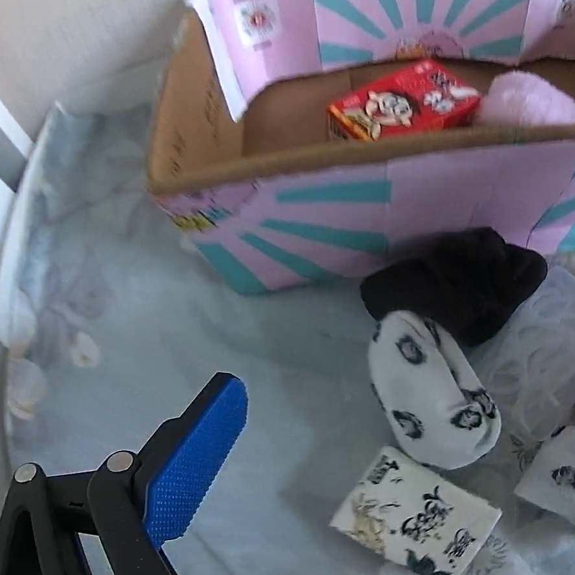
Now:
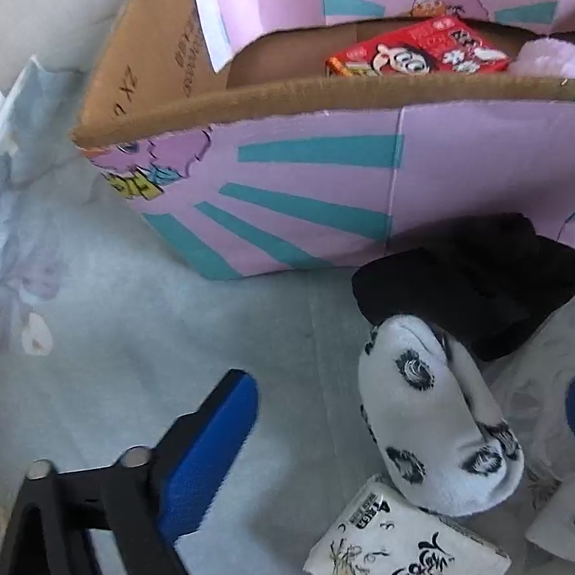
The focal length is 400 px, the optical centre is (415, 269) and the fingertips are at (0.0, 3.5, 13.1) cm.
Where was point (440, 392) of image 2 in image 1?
[431, 365]
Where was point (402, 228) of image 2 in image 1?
[397, 242]
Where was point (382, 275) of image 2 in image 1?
[383, 282]
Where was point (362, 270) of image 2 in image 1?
[367, 280]
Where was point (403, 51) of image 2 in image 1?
[390, 95]
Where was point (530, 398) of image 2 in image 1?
[512, 376]
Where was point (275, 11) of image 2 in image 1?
[278, 63]
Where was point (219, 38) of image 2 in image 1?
[234, 91]
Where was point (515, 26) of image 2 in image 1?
[487, 61]
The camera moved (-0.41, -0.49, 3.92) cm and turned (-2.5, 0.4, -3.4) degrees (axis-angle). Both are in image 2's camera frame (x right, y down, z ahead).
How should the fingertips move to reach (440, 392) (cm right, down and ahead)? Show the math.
Same point in image 1: (431, 365)
Lens distortion: small
Corrected for the turn = (431, 365) rotated by (2.5, -0.4, 3.4) degrees = (423, 347)
Shift in y = 347 - 392 = -45 px
Pixels from centre = 347 - 269 = 78 px
Depth = (focal length · move down - pixels from centre · move ahead) / shift = (400 · (-0.49) - 78 · 3.92) / (-45) = (-196 - 305.76) / (-45) = -501.76 / (-45) = 11.2 cm
Right of the camera ≈ 0.7 cm
Down from the camera ≈ 3.6 cm
Offset = (right, down, depth) - fingertips = (0.7, 3.6, 11.2) - (0.0, 3.5, 13.1) = (0.7, 0.1, -1.9) cm
If I closed now, would that point be between the fingertips? yes
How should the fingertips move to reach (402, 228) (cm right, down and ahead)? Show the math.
Same point in image 1: (397, 242)
Lens distortion: small
Corrected for the turn = (397, 242) rotated by (2.5, -0.4, 3.4) degrees = (396, 223)
Shift in x = 396 - 402 = -6 px, too small to triangulate
Depth ≈ 13.7 cm
Right of the camera = (x - centre x) · depth / focal length = (402 - 415) · 13.7 / 400 = -0.4 cm
Down from the camera = (y - centre y) · depth / focal length = (228 - 269) · 13.7 / 400 = -1.4 cm
Offset = (right, down, depth) - fingertips = (-0.4, -1.4, 13.7) - (0.0, 3.5, 13.1) = (-0.4, -4.9, 0.6) cm
If I closed now, would that point be between the fingertips? no
